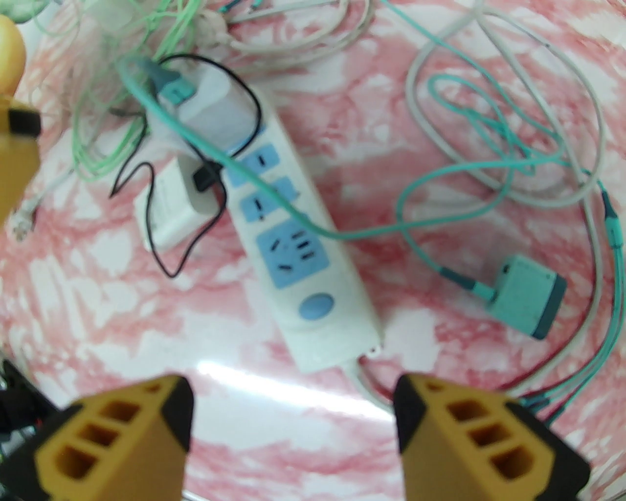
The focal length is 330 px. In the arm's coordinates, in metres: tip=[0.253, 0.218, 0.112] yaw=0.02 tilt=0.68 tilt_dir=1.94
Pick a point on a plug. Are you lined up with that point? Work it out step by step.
Plug: at (215, 102)
Where the gripper would land if it went straight down: (339, 350)
Gap right in the picture ≈ -0.050 m
Gap up in the picture ≈ 0.124 m
Picture right, in the arm's axes = (cos(yaw), sin(yaw)) = (cos(0.02), sin(0.02)) = (1.000, 0.020)
Picture up, in the arm's axes = (-sin(yaw), cos(yaw)) = (-0.020, 1.000)
Move = gap right × picture right + gap up × picture up = -0.050 × (1.000, 0.020) + 0.124 × (-0.020, 1.000) = (-0.052, 0.123) m
Target = tip + move = (0.253, 0.218) + (-0.052, 0.123) = (0.201, 0.341) m
Distance to move = √((-0.052)² + 0.123²) = 0.134 m
Lined up (within 0.02 m)? 0.134 ≥ 0.02, so no
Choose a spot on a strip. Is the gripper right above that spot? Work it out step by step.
Strip: at (323, 337)
Where the gripper would land if it went straight down: (339, 350)
Gap right in the picture ≈ -0.009 m
Gap up in the picture ≈ 0.007 m
Picture right, in the arm's axes = (cos(yaw), sin(yaw)) = (cos(0.02), sin(0.02)) = (1.000, 0.020)
Picture up, in the arm's axes = (-sin(yaw), cos(yaw)) = (-0.020, 1.000)
Move = gap right × picture right + gap up × picture up = -0.009 × (1.000, 0.020) + 0.007 × (-0.020, 1.000) = (-0.009, 0.007) m
Target = tip + move = (0.253, 0.218) + (-0.009, 0.007) = (0.244, 0.225) m
Distance to move = √((-0.009)² + 0.007²) = 0.011 m
Lined up (within 0.02 m)? 0.011 < 0.02, so yes
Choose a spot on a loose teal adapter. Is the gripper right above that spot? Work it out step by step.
Loose teal adapter: at (529, 296)
Where the gripper would land if it went straight down: (339, 350)
Gap right in the picture ≈ 0.112 m
Gap up in the picture ≈ 0.023 m
Picture right, in the arm's axes = (cos(yaw), sin(yaw)) = (cos(0.02), sin(0.02)) = (1.000, 0.020)
Picture up, in the arm's axes = (-sin(yaw), cos(yaw)) = (-0.020, 1.000)
Move = gap right × picture right + gap up × picture up = 0.112 × (1.000, 0.020) + 0.023 × (-0.020, 1.000) = (0.112, 0.025) m
Target = tip + move = (0.253, 0.218) + (0.112, 0.025) = (0.365, 0.243) m
Distance to move = √(0.112² + 0.025²) = 0.115 m
Lined up (within 0.02 m)? 0.115 ≥ 0.02, so no
